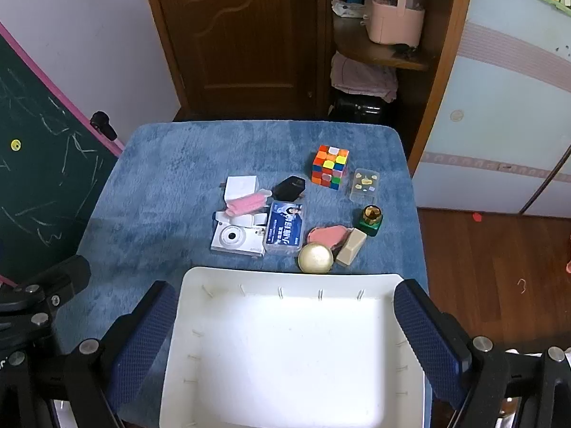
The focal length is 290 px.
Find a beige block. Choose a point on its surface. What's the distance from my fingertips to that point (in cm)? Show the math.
Where the fingertips would meet: pixel (288, 283), depth: about 12.9 cm
Beige block: pixel (351, 245), depth: about 43.2 cm
Ahead = object depth - fingertip depth = 43.2 - 12.9 = 30.3 cm
Right of the fingertips: about 9.7 cm
Down from the fingertips: about 2.9 cm
Total distance = sqrt(ahead^2 + right^2 + down^2) = sqrt(30.3^2 + 9.7^2 + 2.9^2) = 31.9 cm
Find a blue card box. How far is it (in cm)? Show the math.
Position in the image: (285, 228)
Opposite edges: (268, 224), (302, 229)
Size in the image = sqrt((302 - 268)^2 + (229 - 224)^2) = 34 px
True size: about 5.5 cm
Distance from the camera = focal length * true size / size in the image = 290 * 5.5 / 34 = 46.9 cm
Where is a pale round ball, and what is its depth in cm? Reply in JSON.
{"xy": [316, 257], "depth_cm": 43.8}
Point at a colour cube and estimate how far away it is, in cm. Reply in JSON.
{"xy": [330, 167], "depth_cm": 50.7}
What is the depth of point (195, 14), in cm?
121.2
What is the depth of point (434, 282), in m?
1.08
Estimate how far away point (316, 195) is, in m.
0.54
